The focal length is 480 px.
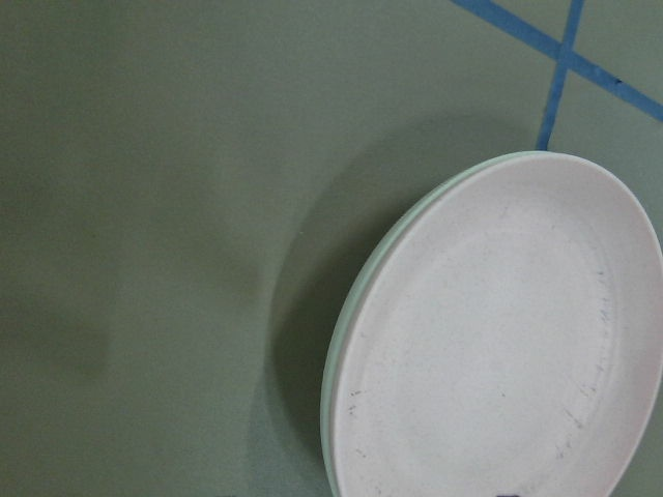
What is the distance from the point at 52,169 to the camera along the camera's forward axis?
16.3 cm

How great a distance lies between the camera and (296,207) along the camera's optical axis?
0.21m

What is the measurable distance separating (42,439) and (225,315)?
0.08 m

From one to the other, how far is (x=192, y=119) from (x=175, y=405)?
0.372 ft

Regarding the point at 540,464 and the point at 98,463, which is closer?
the point at 98,463

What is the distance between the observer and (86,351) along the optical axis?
17.7cm

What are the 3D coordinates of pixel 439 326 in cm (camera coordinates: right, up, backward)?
(5.3, -3.7, -23.8)

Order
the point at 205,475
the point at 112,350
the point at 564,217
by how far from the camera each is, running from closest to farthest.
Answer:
1. the point at 112,350
2. the point at 205,475
3. the point at 564,217

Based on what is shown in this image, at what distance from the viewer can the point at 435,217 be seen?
206 millimetres

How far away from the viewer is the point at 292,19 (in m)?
0.19

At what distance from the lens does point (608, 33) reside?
279mm

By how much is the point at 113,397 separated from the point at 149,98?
11.2 cm

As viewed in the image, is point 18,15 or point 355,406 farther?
point 355,406

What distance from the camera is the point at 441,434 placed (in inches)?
9.86

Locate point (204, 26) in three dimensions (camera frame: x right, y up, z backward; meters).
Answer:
(-0.047, 0.083, -0.178)

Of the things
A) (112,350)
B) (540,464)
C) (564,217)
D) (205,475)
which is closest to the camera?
(112,350)

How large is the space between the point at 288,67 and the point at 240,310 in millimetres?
101

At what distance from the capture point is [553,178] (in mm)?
235

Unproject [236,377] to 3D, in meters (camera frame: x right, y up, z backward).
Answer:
(-0.041, -0.054, -0.205)

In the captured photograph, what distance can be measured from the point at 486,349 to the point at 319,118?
5.84 inches

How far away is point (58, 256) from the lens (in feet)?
0.55

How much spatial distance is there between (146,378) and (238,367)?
0.04 metres

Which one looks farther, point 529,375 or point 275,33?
point 529,375
